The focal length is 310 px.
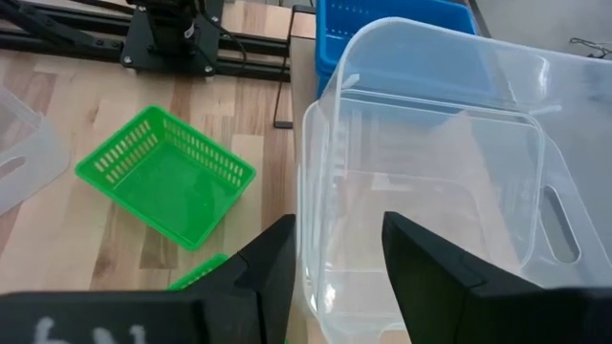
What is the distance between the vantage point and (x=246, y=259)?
0.07 metres

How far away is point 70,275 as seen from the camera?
327 millimetres

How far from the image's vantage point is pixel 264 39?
514mm

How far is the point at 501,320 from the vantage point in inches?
1.92

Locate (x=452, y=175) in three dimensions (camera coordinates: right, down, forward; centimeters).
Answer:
(12.1, 0.2, 26.2)

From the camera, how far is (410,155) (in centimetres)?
25.6

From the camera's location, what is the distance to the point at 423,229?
9.1cm

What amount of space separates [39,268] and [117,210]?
90mm

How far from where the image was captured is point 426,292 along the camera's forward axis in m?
0.07

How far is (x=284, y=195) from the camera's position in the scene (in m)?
0.42

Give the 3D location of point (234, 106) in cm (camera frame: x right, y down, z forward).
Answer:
(-11.1, -9.9, 46.4)

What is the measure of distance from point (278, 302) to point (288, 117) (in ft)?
1.37

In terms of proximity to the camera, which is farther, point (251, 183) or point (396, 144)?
point (251, 183)

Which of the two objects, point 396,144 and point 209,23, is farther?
point 209,23

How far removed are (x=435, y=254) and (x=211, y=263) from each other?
0.920ft

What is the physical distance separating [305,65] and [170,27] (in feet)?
0.69

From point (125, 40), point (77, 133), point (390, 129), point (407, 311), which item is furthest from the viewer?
point (125, 40)

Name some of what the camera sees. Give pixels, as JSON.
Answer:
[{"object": "clear basket", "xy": [449, 182]}]
